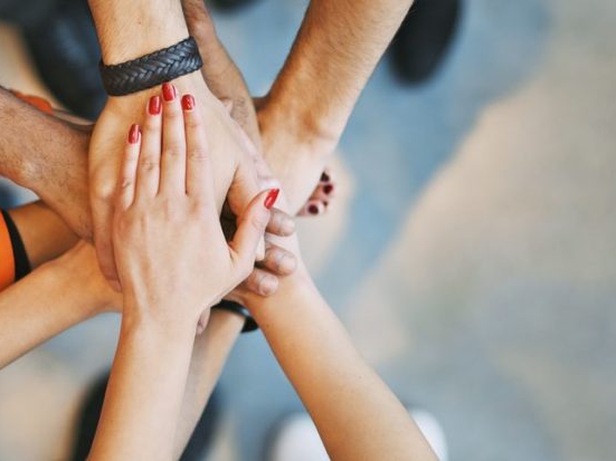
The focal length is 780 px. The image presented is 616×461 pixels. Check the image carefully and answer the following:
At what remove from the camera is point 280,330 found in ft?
2.93

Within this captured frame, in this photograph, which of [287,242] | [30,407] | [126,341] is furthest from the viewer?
[30,407]

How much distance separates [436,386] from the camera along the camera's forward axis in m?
1.31

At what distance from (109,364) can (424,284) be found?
55 centimetres

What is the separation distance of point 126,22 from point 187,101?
4.4 inches

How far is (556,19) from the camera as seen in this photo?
1.42 m

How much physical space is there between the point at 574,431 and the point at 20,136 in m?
0.98

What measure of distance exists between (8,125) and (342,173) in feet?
2.07

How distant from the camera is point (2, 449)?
48.6 inches

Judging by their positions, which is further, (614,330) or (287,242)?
(614,330)

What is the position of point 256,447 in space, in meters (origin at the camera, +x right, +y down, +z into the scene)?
(-0.08, 0.35, 1.26)

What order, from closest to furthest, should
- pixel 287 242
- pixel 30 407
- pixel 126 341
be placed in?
pixel 126 341
pixel 287 242
pixel 30 407

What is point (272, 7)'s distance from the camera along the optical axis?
138cm

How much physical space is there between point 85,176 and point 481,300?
736mm

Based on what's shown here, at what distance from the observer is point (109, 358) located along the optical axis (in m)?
1.27

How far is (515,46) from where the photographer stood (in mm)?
1406

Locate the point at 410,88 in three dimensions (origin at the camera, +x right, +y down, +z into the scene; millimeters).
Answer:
(181, -250, 1387)

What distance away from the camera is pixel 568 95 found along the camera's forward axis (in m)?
1.40

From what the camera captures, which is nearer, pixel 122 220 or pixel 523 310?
pixel 122 220

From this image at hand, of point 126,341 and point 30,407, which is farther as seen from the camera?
point 30,407

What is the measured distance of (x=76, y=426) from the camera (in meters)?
1.24

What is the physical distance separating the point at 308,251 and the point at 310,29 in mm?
460

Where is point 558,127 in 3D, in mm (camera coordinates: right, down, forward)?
(436, -180, 1387)
